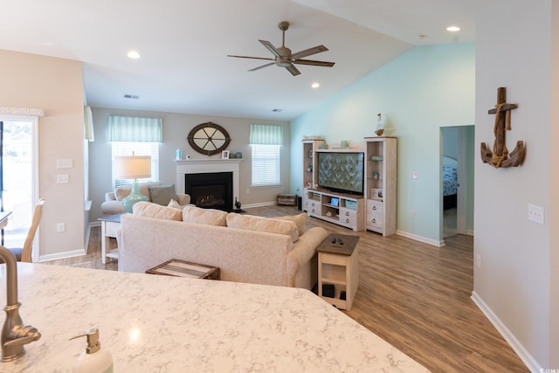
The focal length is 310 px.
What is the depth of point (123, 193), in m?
5.754
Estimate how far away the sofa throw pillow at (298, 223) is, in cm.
315.6
